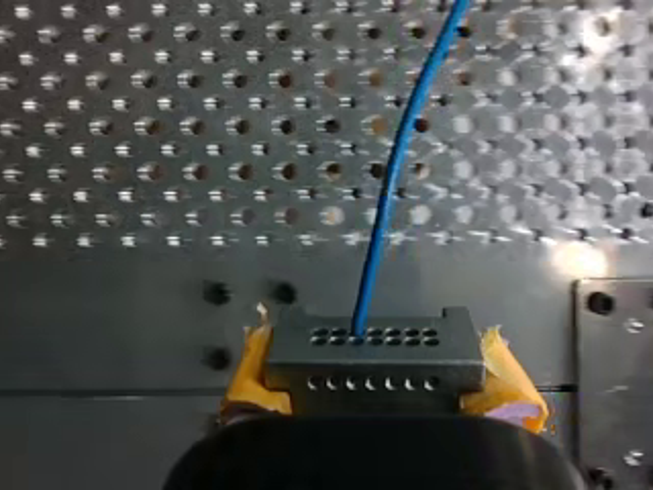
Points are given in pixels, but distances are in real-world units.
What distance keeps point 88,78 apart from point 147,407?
0.149 m

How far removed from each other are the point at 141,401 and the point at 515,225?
0.616 ft

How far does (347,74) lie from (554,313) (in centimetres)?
14.1

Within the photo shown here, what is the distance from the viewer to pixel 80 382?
0.288 m

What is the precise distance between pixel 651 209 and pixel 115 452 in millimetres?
267

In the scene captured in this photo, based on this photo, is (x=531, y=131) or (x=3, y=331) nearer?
(x=531, y=131)

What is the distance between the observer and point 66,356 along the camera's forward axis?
0.288 m

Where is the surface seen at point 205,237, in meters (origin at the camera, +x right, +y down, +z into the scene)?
(-0.054, -0.003, 0.281)

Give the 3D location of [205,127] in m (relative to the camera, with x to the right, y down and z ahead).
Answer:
(-0.054, -0.052, 0.279)

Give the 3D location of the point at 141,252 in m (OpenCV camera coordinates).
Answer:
(-0.083, 0.003, 0.283)

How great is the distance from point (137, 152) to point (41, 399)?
0.121 meters

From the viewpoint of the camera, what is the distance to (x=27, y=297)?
0.288 meters

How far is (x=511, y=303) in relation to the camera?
272 millimetres

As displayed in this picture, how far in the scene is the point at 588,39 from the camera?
265 mm

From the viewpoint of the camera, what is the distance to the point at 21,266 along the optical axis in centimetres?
28.7

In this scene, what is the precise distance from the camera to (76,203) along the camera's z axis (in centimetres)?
28.4

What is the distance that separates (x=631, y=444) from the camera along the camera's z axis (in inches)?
10.52

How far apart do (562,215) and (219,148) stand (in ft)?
0.513

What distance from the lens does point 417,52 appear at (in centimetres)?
27.1
